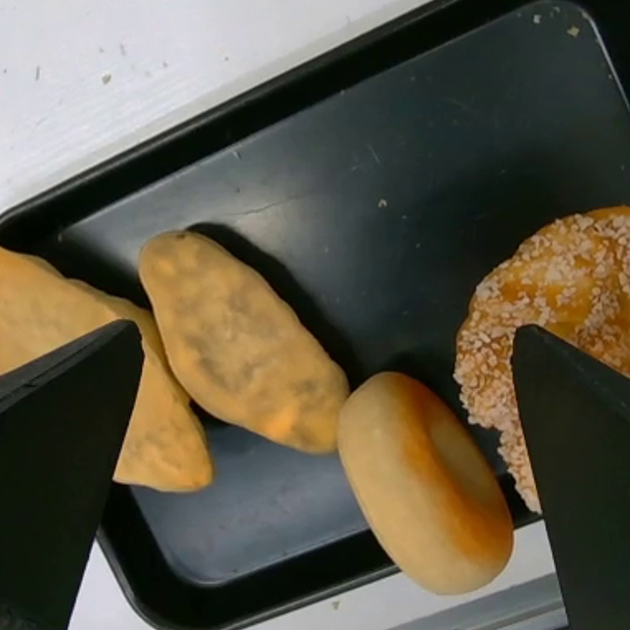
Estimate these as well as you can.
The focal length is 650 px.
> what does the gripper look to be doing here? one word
Picking
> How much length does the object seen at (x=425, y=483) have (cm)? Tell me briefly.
Approximately 9.6 cm.
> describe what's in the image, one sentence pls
Several bread-like items, one with a crumbly pale topping, sit on and around a dark tray on a white surface, with two black gripper fingers in the foreground.
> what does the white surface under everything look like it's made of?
It looks like painted wood or a similar board.
